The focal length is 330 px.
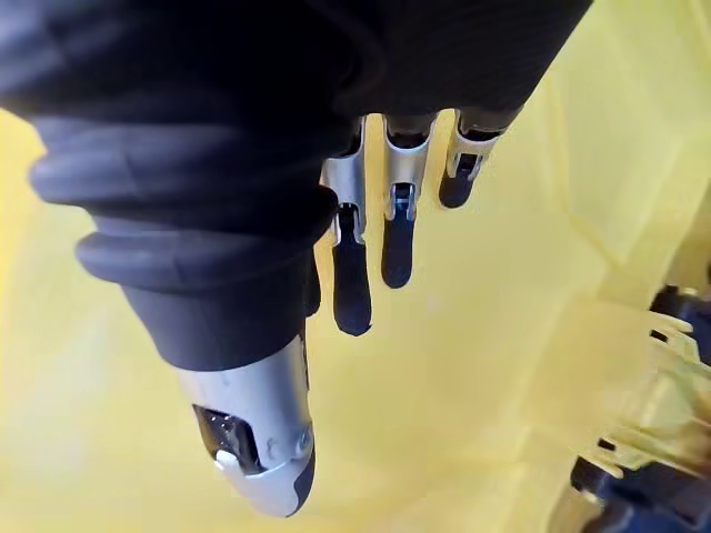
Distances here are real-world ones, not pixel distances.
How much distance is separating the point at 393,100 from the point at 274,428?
0.068 meters

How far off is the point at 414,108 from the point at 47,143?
0.203ft

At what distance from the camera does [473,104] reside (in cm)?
7.1

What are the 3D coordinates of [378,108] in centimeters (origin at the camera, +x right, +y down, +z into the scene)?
(0.6, -3.4, 6.6)

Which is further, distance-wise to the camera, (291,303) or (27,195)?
(27,195)

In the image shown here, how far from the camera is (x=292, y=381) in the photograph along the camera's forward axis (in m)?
0.065

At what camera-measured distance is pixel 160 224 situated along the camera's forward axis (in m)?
0.049

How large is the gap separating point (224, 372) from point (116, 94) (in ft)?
0.140

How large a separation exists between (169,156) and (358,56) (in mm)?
32

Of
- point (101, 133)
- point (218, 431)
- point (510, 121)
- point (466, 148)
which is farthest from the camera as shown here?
point (466, 148)

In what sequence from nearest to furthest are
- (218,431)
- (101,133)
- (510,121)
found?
(101,133) < (218,431) < (510,121)

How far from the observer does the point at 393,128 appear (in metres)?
0.119

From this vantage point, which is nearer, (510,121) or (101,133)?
(101,133)

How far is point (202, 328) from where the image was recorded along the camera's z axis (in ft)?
0.178

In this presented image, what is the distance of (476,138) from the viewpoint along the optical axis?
0.123 meters

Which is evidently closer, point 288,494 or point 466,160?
point 288,494

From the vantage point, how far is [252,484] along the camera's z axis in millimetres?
70

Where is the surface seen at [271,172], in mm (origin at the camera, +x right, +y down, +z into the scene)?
(-11, -15, 48)

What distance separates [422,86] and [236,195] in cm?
4.1

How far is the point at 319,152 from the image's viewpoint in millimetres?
54

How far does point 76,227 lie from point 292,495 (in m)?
0.144

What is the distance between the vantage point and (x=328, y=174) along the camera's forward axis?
0.123 m

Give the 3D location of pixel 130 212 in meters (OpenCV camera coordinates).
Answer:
(-0.031, -0.010, 0.048)
